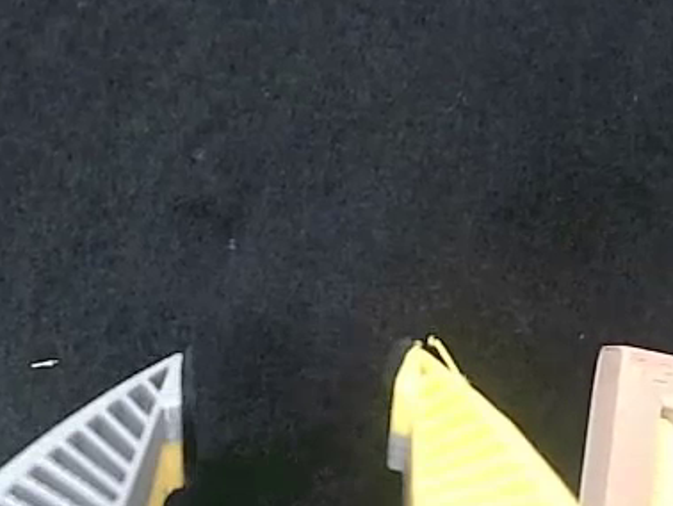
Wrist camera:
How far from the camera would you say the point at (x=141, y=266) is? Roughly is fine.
roughly 0.15 meters
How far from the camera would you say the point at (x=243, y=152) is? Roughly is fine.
roughly 0.15 meters
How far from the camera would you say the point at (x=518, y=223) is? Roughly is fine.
roughly 0.17 meters
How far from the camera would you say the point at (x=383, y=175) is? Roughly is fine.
roughly 0.16 meters
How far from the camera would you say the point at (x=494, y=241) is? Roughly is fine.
roughly 0.16 meters
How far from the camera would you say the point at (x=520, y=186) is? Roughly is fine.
roughly 0.17 meters
